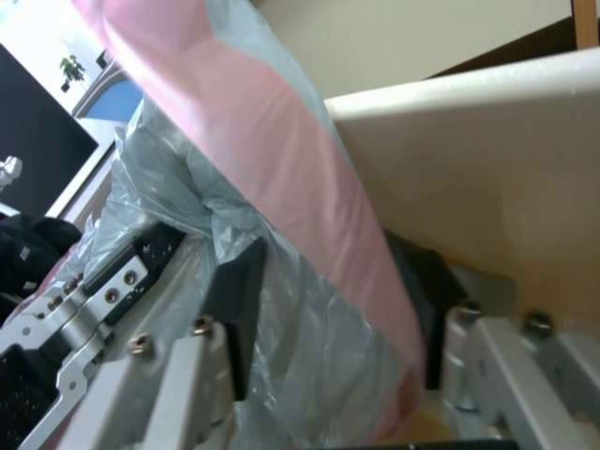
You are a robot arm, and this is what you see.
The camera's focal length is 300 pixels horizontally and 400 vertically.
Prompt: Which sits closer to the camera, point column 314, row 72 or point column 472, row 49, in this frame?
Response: Point column 472, row 49.

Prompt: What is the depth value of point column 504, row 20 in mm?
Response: 271 millimeters.

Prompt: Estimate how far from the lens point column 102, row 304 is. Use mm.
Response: 142 millimeters.

